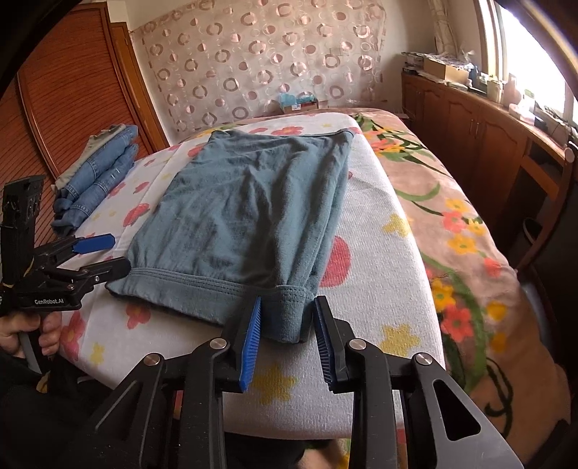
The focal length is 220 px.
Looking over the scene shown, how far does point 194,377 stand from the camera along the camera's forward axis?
0.198ft

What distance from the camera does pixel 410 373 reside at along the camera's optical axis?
0.065 m

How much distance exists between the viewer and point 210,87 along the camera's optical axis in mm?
1745

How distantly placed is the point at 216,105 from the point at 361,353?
2.486 m

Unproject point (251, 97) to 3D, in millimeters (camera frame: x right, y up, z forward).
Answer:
(-387, 1485, 1866)

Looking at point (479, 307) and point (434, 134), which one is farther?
point (434, 134)

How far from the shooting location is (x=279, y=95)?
186.0 cm

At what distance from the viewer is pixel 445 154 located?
4.391 feet

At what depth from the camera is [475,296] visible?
0.325 m

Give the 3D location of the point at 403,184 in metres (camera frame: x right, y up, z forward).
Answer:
(0.348, 0.194, 0.619)

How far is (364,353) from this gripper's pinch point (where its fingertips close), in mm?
62

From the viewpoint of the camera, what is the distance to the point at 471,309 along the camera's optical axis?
31.0 centimetres

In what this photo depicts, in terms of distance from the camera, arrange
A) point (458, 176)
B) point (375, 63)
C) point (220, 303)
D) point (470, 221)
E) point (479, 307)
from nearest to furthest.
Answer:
point (220, 303)
point (479, 307)
point (470, 221)
point (458, 176)
point (375, 63)

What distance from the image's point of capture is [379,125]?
3.684ft

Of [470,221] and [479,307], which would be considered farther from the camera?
[470,221]

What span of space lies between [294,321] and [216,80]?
2412 mm

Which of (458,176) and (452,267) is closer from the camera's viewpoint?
(452,267)

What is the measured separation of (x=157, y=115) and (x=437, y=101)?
2.730 meters

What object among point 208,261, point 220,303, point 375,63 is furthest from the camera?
point 375,63

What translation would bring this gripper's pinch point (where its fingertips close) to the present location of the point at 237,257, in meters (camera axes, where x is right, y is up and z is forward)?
(-0.044, 0.028, 0.051)

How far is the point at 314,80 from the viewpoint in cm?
174.3

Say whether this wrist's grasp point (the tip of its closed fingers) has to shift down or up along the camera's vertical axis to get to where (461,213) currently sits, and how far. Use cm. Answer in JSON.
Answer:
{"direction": "up", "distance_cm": 13.0}

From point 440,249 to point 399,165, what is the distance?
0.422 m

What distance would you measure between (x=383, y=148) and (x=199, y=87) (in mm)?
1958

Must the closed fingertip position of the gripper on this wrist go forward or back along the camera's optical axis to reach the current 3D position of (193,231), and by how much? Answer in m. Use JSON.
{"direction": "forward", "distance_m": 0.081}

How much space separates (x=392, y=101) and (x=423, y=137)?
583 mm

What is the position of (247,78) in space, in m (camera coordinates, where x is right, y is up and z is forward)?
(-0.414, 1.620, 1.707)
